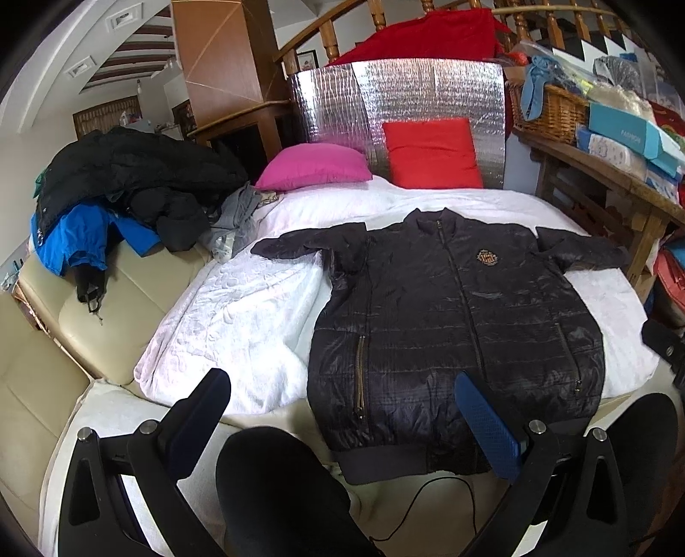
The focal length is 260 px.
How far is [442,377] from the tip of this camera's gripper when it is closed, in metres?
0.24

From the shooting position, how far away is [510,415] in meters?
0.07

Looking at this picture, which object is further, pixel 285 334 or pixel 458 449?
pixel 285 334

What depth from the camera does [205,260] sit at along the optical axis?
2.531 ft

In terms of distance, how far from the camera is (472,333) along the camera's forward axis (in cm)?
36.2

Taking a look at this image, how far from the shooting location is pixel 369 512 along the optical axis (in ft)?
1.57

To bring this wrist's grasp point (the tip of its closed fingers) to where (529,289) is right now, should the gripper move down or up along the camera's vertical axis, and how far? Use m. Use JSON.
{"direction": "up", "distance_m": 0.043}

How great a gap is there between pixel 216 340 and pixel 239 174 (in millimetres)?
672

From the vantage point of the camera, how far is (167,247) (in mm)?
627

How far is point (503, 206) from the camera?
728 mm

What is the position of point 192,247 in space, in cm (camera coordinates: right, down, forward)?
(-46.9, -14.6, 72.4)

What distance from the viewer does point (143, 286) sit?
0.56 metres

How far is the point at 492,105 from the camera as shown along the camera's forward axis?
32.33 inches

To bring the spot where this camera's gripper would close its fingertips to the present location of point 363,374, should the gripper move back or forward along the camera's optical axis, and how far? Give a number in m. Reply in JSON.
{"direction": "forward", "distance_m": 0.227}

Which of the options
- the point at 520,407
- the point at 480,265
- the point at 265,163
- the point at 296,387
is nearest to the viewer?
the point at 520,407

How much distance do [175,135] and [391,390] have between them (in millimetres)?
5594

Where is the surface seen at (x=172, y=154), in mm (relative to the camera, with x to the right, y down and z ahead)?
(-517, -429, 597)

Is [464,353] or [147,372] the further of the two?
[147,372]

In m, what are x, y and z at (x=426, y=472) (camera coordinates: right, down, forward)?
(0.133, 0.277, 0.325)

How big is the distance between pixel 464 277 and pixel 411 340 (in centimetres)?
18.4

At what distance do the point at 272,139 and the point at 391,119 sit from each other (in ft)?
1.82

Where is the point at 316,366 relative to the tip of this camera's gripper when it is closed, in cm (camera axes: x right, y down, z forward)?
(-3.7, 7.3, 25.3)

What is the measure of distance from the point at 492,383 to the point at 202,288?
71.5cm

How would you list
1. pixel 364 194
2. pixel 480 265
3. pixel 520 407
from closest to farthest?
pixel 520 407 < pixel 480 265 < pixel 364 194

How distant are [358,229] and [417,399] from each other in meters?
0.40

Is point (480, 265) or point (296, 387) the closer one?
point (296, 387)

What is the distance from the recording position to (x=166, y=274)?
24.78 inches
